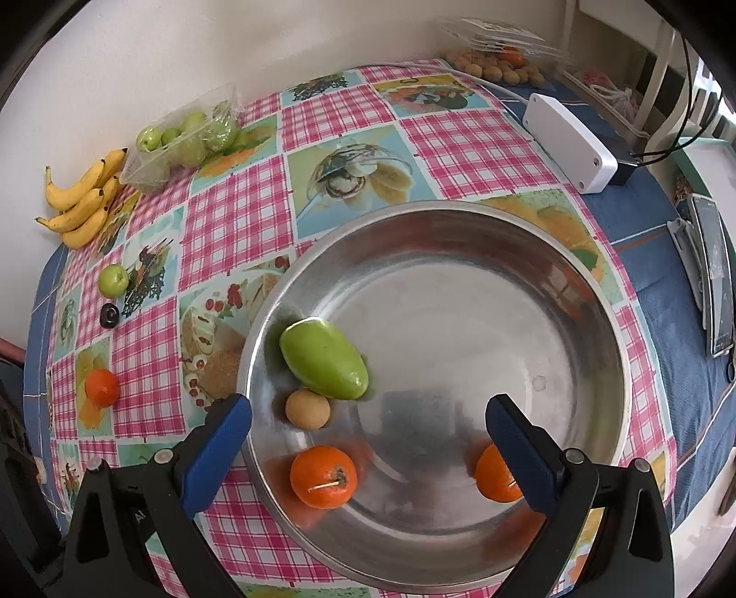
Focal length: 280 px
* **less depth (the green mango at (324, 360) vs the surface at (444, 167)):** green mango at (324, 360)
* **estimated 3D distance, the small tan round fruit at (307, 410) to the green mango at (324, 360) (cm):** 3
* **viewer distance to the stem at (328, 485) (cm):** 12
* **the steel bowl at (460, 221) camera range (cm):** 17
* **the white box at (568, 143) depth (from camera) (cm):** 18
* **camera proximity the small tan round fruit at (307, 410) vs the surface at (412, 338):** small tan round fruit at (307, 410)
